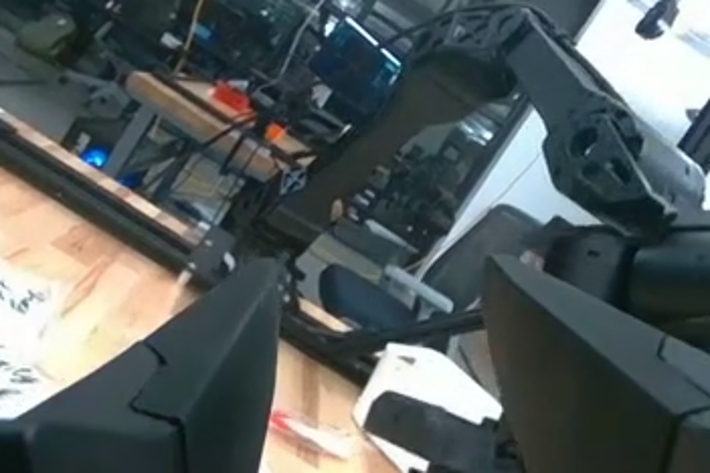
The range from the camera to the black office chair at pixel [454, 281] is two hundred forty-three centimetres.
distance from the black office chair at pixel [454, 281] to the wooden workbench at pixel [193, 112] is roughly one hundred fourteen centimetres
